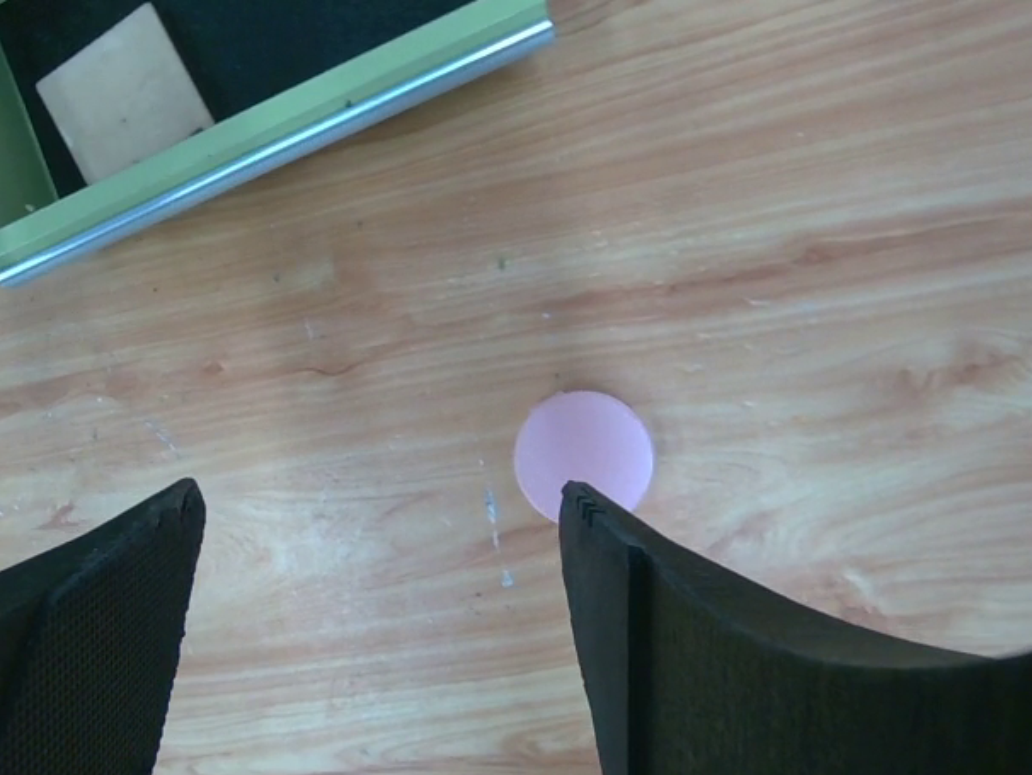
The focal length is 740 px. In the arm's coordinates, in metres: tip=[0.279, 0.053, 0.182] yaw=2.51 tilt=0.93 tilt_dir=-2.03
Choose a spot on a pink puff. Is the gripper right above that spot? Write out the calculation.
Pink puff: pixel (581, 452)
Going straight down, the gripper lands at: (490, 467)
Offset right in the picture ~ 0.038 m
Offset up in the picture ~ 0.007 m
Picture right, in the arm's axes = (cos(yaw), sin(yaw)) = (cos(2.51), sin(2.51)) = (-0.807, 0.590)
Picture up, in the arm's axes = (-sin(yaw), cos(yaw)) = (-0.590, -0.807)
Move = offset right * picture right + offset up * picture up = 0.038 * (-0.807, 0.590) + 0.007 * (-0.590, -0.807) = (-0.035, 0.017) m
New position = tip + move = (0.279, 0.053) + (-0.035, 0.017) = (0.244, 0.070) m
Length of the move = sqrt((-0.035)**2 + 0.017**2) = 0.039 m
Lined up (within 0.02 m)? 0.039 >= 0.02, so no
